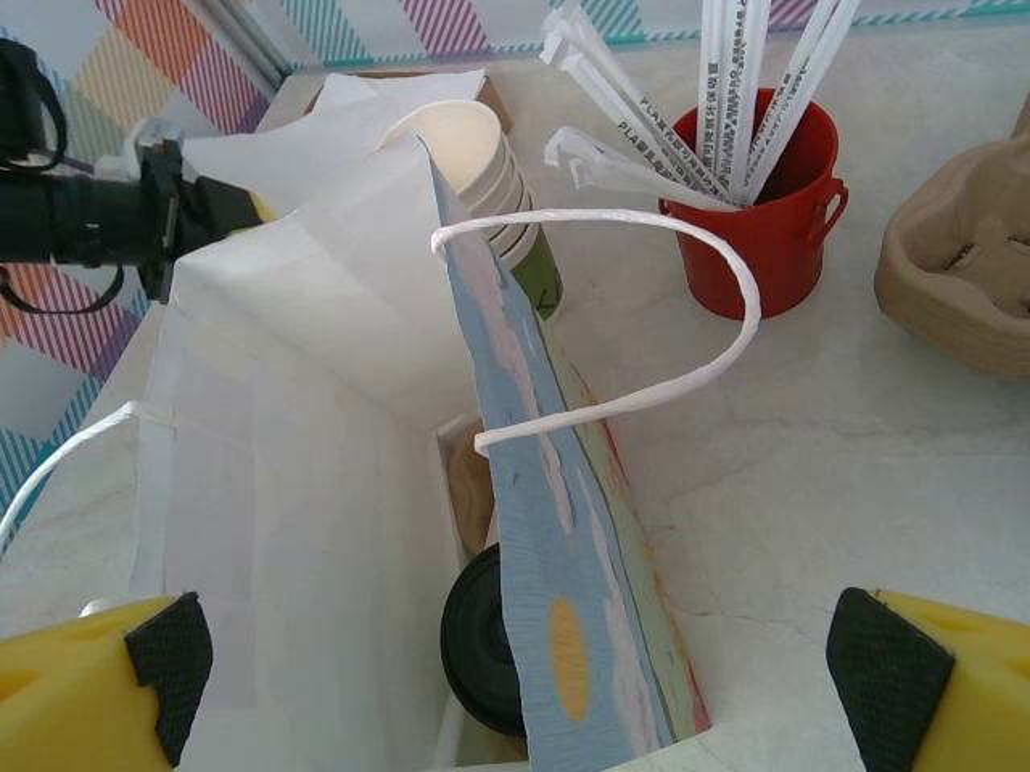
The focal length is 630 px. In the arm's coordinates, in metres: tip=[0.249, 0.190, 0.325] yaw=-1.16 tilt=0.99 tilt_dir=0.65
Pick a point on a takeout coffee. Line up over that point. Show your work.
Takeout coffee: pixel (480, 644)
Where the gripper would land: (709, 698)
Gap right in the picture ≈ -0.087 m
Gap up in the picture ≈ 0.020 m
Picture right, in the arm's axes = (cos(yaw), sin(yaw)) = (cos(-1.16), sin(-1.16)) = (0.399, -0.917)
Picture up, in the arm's axes = (-sin(yaw), cos(yaw)) = (0.917, 0.399)
Move = gap right × picture right + gap up × picture up = -0.087 × (0.399, -0.917) + 0.020 × (0.917, 0.399) = (-0.016, 0.088) m
Target = tip + move = (0.249, 0.190) + (-0.016, 0.088) = (0.233, 0.278) m
Length of the move = √((-0.016)² + 0.088²) = 0.089 m
Already lined up (within 0.02 m)? 0.089 ≥ 0.02, so no
